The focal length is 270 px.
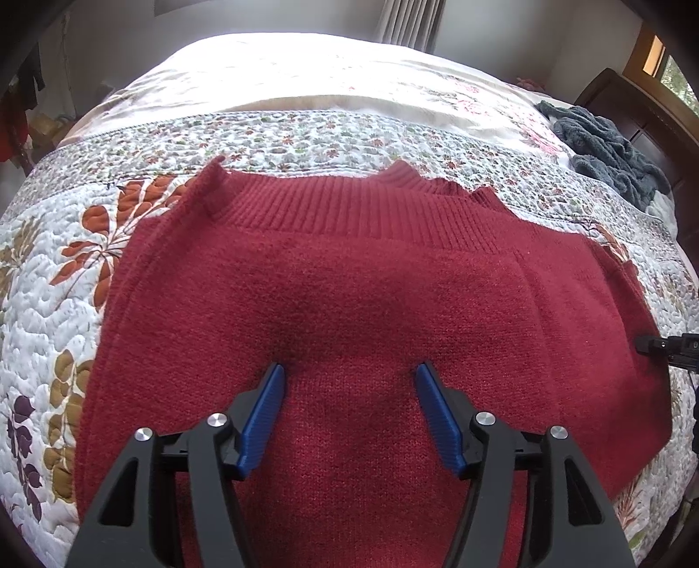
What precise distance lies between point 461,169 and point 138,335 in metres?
0.353

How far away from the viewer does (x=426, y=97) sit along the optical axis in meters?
0.435

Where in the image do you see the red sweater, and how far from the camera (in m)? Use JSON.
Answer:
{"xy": [371, 306], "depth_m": 0.135}

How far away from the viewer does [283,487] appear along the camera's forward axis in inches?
3.45

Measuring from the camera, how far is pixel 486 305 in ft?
0.477

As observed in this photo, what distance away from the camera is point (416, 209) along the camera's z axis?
189 millimetres

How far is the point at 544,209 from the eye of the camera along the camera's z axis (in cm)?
28.4

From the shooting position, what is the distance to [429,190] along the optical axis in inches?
8.75

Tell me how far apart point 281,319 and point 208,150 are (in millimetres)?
230

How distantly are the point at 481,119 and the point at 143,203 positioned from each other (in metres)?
0.589

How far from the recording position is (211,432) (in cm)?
6.6

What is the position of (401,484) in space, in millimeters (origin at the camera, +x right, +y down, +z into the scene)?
(23, 82, 96)

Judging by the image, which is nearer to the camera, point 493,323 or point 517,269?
point 493,323

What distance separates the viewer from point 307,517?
0.083 meters

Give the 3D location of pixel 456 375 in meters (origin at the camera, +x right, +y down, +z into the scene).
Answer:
(0.053, 0.038, 0.122)

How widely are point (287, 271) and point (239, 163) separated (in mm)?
161

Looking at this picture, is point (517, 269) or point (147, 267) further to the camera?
point (517, 269)

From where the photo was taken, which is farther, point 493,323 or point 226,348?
point 493,323
